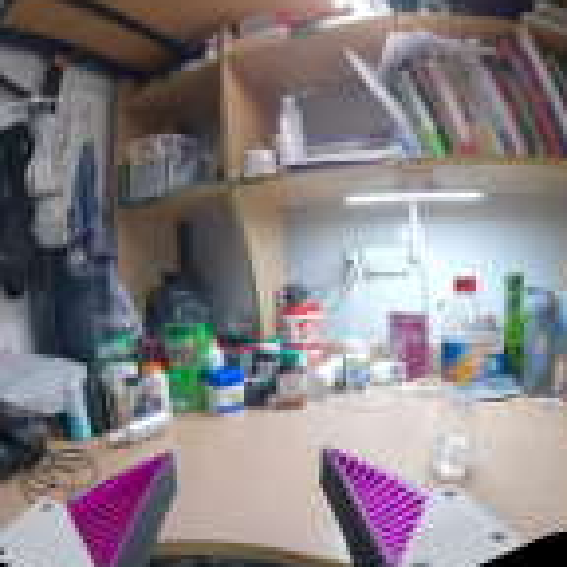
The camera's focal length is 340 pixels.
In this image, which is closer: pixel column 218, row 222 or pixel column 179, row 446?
The closer one is pixel column 179, row 446.
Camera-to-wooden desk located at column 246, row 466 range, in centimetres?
Its depth is about 43.1 cm.
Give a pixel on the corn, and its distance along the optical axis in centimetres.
I can't see the corn here.
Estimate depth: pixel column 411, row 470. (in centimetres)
Approximately 38.9 cm.
